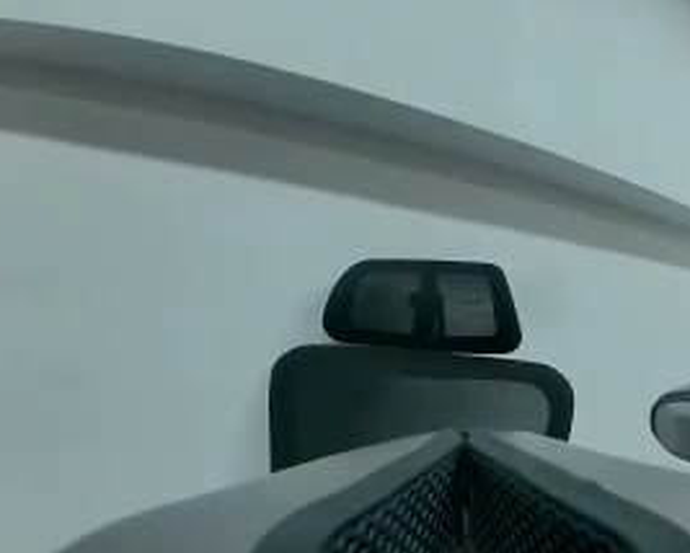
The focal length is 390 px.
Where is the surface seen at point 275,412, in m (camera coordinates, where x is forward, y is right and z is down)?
(0.675, -0.124, 0.231)

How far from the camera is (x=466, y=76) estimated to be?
0.706 meters

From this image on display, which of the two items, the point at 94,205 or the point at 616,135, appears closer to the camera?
the point at 94,205

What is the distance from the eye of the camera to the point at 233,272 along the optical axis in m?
0.721

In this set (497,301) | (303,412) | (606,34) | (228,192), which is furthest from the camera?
(606,34)

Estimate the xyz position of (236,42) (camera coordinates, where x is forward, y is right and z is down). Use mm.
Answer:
(608, -200, -385)

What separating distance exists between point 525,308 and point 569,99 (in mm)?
527

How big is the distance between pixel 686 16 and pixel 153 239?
2.034 meters

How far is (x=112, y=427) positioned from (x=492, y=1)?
1178 mm

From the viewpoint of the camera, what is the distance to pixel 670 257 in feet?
3.184

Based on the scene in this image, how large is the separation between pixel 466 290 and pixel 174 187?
55.7 cm

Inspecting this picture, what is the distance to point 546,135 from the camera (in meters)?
0.733

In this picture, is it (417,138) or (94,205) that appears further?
(417,138)

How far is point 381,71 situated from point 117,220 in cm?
54.3

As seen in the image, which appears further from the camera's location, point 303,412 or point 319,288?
point 319,288

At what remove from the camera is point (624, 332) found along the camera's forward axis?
0.893 meters

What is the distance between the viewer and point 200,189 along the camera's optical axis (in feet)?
2.364

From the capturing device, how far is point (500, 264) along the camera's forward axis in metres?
0.832

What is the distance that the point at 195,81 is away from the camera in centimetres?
68.6

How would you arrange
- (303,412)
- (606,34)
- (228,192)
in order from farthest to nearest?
(606,34) → (228,192) → (303,412)

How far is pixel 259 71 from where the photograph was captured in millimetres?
630

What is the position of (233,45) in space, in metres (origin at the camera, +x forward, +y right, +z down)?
(0.606, -0.203, -0.378)

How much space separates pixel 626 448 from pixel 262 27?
1.328 meters
